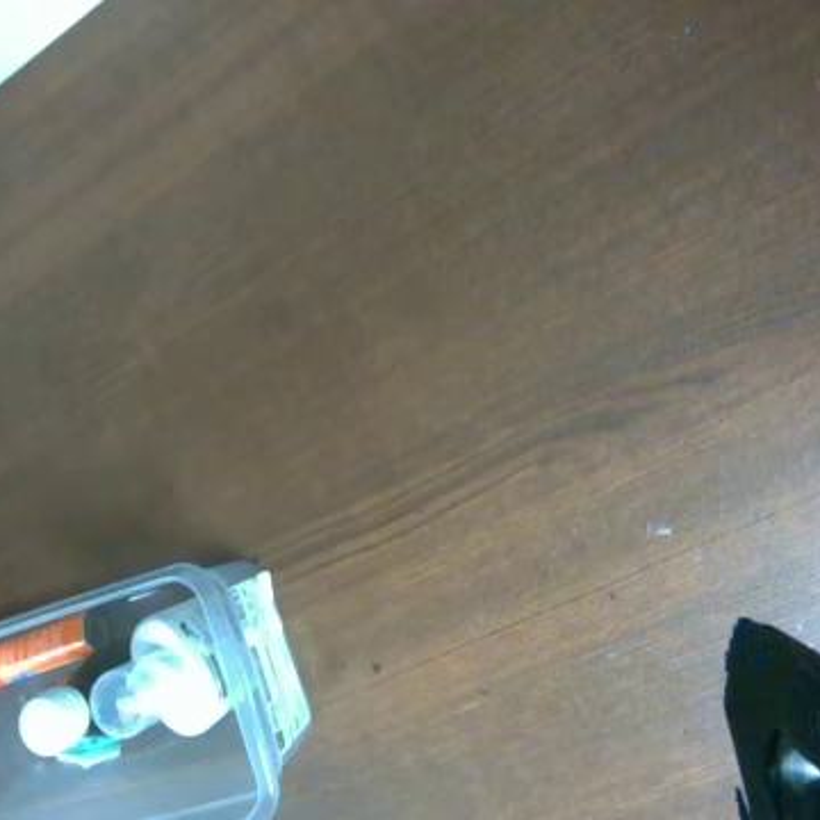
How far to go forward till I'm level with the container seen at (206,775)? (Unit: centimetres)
Looks like 25.6 centimetres.
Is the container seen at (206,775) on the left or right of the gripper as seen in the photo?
Going by the photo, left.
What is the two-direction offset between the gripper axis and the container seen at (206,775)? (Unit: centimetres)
Shift 6.9 centimetres left and 33.6 centimetres down.
